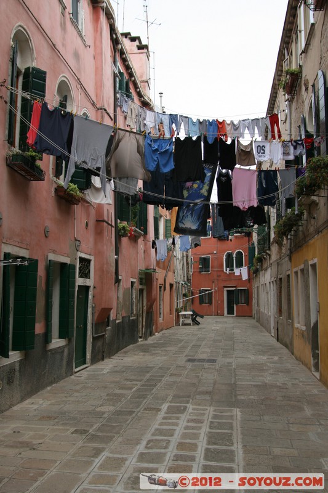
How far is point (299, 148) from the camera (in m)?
8.80
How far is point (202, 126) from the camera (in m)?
9.84
